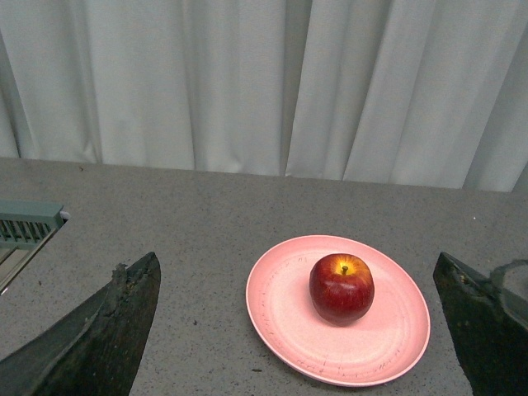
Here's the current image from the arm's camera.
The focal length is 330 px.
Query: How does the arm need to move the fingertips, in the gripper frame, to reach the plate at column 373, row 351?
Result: 11.6 centimeters right, 26.8 centimeters down and 16.1 centimeters forward
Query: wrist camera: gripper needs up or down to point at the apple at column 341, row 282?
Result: Down
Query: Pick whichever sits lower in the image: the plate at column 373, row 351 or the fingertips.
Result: The plate at column 373, row 351
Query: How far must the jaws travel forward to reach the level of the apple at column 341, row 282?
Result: 19.7 centimeters
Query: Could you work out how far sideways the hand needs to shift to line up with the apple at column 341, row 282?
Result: 7.8 centimeters right
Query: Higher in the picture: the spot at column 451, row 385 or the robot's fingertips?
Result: The robot's fingertips
